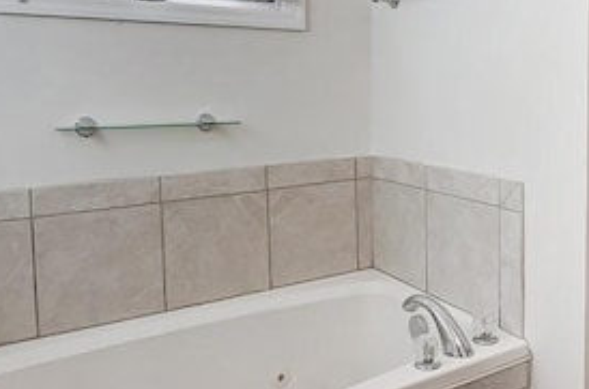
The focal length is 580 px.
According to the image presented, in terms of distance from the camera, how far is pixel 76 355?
1804 mm

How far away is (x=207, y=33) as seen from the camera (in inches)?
75.5

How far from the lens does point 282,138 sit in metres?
2.08

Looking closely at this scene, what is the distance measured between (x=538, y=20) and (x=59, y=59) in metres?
1.36

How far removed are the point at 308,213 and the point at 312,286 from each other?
0.26 m

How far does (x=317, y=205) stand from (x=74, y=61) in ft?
3.03

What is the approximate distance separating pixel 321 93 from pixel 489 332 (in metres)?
1.02

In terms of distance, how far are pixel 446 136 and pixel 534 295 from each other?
56 cm

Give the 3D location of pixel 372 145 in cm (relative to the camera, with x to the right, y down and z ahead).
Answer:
(32, -20, 222)

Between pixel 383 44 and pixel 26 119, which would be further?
pixel 383 44

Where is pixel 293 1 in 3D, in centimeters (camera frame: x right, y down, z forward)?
(1, -69, 201)

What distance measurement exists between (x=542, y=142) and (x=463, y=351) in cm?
58

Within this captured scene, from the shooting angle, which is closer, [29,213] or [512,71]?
[512,71]

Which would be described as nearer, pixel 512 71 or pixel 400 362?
pixel 512 71

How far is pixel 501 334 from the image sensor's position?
5.27ft

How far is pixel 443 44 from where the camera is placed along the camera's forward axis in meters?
1.76

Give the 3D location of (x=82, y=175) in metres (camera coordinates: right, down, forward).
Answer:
(-0.61, -0.07, 1.84)

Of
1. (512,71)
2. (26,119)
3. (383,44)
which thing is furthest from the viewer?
(383,44)

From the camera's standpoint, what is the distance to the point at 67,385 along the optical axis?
180cm

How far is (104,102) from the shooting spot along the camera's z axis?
1.83 metres

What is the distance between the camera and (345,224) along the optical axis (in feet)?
7.25

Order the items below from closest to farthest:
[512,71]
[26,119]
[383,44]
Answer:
1. [512,71]
2. [26,119]
3. [383,44]

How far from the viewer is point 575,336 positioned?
1.40 meters
